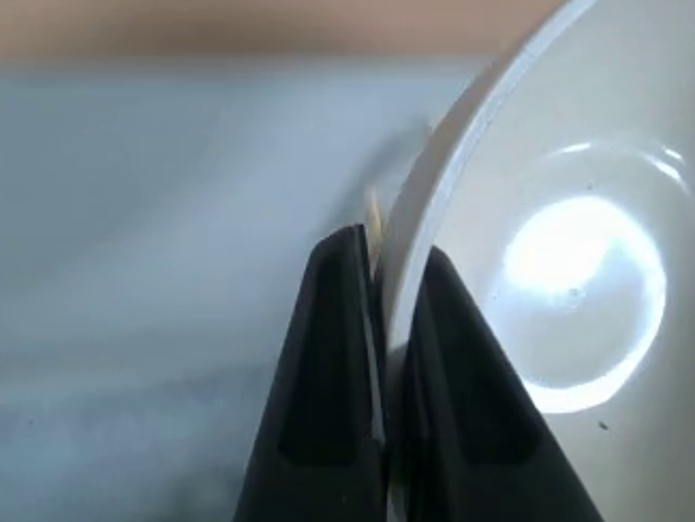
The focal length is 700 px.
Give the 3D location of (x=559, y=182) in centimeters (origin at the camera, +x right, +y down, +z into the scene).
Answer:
(4.9, -1.8, 16.4)

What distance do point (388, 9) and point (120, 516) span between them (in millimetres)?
814

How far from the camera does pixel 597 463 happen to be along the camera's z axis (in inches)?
6.80

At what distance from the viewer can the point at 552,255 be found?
17.0 cm

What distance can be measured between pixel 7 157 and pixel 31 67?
0.069 meters

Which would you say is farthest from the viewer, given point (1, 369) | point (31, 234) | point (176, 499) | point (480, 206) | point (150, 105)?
point (176, 499)

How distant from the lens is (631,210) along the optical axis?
0.171 metres

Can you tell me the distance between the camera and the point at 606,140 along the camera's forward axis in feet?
0.529

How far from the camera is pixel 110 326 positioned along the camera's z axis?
1.616ft

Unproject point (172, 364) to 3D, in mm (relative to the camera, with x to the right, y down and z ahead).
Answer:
(-184, 109, 723)

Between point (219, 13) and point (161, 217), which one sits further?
point (161, 217)

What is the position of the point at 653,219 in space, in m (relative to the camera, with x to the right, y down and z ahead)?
(0.074, -0.010, 0.172)

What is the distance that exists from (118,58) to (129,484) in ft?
2.626

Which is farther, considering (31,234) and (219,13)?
(31,234)

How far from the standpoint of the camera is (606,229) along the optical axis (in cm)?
17.1

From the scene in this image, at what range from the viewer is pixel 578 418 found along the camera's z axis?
177mm

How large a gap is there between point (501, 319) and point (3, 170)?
177mm

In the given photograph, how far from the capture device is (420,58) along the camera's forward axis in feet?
0.716

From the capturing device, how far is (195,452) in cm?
91.1

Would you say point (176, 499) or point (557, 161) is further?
point (176, 499)

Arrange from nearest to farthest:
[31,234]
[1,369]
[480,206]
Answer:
[480,206]
[31,234]
[1,369]

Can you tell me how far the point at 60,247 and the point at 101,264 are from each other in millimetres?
40

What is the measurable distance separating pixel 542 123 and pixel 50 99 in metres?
0.141
